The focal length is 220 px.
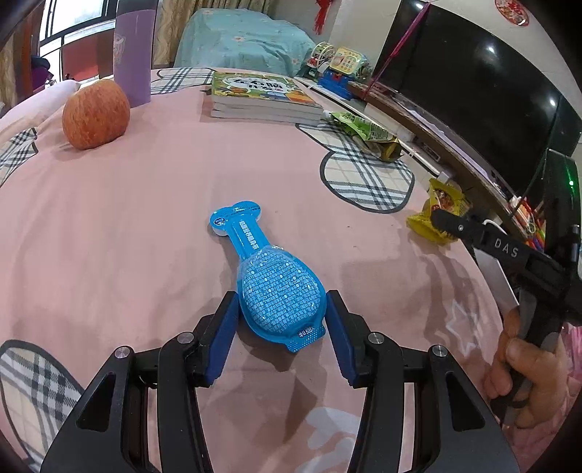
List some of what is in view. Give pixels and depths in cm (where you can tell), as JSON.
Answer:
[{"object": "pink tablecloth", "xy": [127, 218], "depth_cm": 12.9}, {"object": "blue bone-shaped plastic blister pack", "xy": [269, 277], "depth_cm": 12.1}, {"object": "tall purple tumbler", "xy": [133, 51]}, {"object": "round orange-red apple", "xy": [95, 114]}]

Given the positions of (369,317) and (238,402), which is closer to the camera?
(238,402)

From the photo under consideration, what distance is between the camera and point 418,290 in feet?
0.49

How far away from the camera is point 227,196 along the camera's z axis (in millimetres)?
163

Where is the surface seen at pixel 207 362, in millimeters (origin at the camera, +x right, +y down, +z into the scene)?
(-26, 43, 67)

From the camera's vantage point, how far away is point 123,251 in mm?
115

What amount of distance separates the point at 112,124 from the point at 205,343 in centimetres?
23.5

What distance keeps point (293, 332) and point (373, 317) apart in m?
0.06

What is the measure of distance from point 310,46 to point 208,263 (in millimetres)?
1618

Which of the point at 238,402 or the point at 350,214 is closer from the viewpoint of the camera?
the point at 238,402

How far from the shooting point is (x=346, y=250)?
15.7 centimetres

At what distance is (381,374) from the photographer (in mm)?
56

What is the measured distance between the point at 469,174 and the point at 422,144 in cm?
30.1

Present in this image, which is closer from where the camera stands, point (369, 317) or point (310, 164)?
point (369, 317)

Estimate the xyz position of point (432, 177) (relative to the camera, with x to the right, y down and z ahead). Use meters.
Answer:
(0.690, -0.282, 0.824)

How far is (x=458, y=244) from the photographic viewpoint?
203 mm

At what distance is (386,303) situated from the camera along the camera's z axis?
13.7 cm

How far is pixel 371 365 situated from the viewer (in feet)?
0.21
